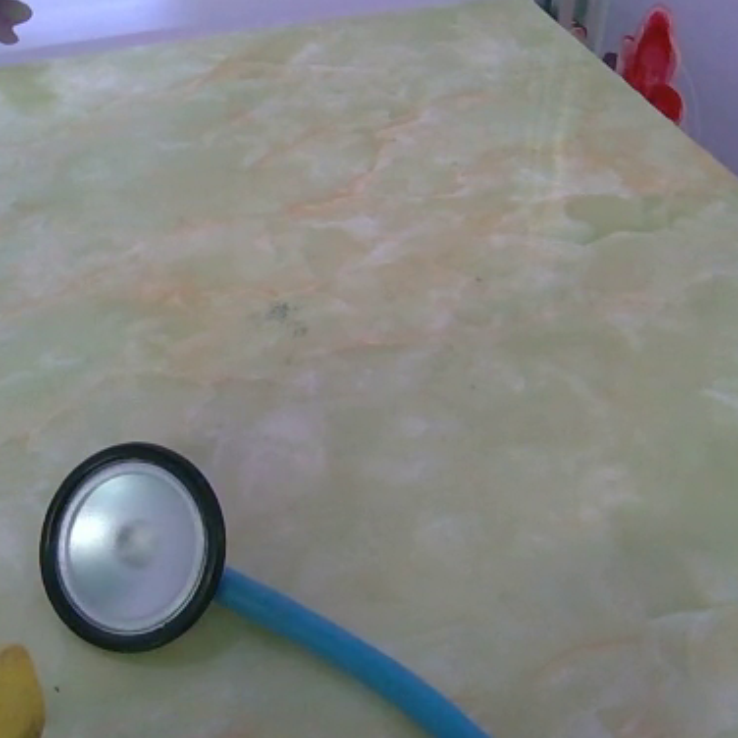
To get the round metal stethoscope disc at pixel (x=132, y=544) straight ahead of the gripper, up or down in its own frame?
Down
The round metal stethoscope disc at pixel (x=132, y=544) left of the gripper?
Yes
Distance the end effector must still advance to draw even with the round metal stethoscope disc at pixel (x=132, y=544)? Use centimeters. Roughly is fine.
7 cm
